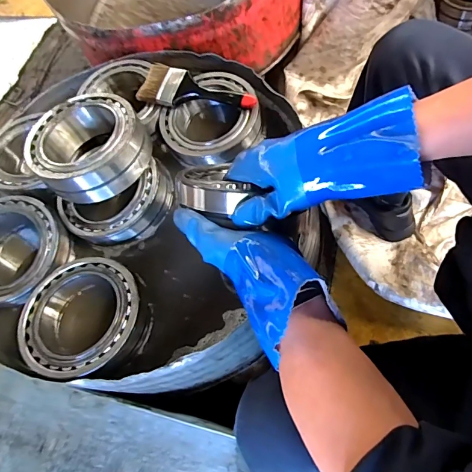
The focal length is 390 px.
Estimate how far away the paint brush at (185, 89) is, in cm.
64.7
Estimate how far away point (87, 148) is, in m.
0.560
